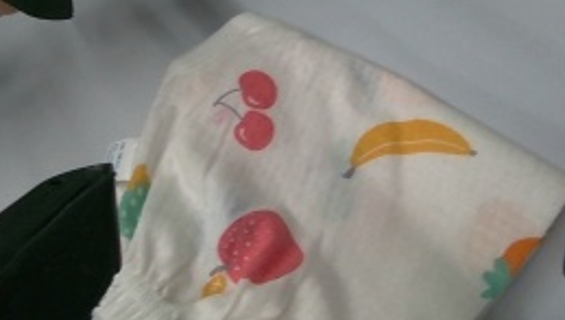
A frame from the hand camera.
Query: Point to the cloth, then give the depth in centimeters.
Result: (323, 212), 17.7 centimeters
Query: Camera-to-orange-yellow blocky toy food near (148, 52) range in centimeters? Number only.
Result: No orange-yellow blocky toy food in this image
